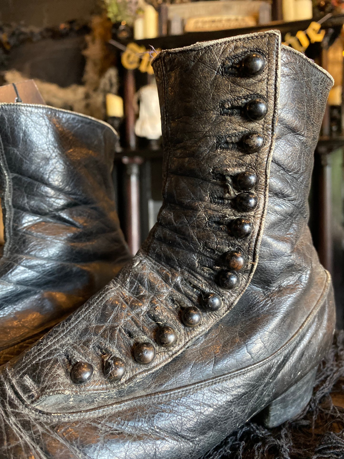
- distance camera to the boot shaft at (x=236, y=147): 33 cm
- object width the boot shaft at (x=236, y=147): 9 cm
